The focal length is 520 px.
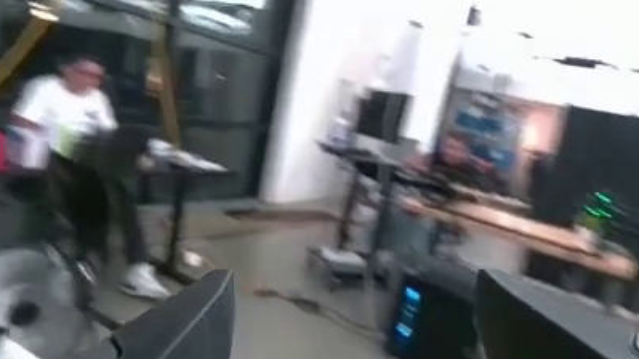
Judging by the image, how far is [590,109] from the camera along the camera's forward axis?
437.1 cm

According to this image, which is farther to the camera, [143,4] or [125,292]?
[143,4]

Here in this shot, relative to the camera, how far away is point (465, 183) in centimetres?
329.6

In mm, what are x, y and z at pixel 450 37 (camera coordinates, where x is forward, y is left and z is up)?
(5044, -1259, 1357)

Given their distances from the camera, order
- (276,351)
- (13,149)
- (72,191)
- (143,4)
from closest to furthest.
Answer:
1. (13,149)
2. (276,351)
3. (72,191)
4. (143,4)

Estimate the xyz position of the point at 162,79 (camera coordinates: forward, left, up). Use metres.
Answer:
(4.370, 1.316, 0.837)

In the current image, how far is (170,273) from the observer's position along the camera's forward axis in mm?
3327

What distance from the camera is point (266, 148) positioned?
563.8 centimetres

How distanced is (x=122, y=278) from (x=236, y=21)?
2797mm

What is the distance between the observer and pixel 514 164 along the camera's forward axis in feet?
14.318

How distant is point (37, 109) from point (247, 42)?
2.508 metres

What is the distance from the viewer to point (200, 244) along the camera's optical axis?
4.049 metres

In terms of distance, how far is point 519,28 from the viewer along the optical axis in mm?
4769

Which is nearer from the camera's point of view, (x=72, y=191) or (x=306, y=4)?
(x=72, y=191)

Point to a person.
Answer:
[66, 119]

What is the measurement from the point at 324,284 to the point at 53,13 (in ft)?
8.729

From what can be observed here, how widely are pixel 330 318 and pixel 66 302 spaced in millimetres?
1644

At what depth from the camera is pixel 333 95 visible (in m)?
5.577
